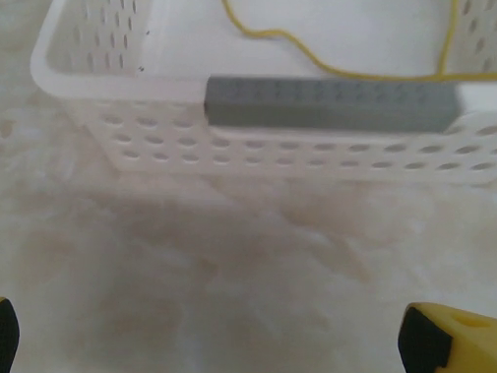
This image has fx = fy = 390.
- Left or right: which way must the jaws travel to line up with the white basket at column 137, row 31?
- To grasp the white basket at column 137, row 31, the jaws have to slide left.
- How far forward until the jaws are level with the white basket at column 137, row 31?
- Looking down the gripper's axis, the fingertips are behind the white basket at column 137, row 31 by 183 mm.
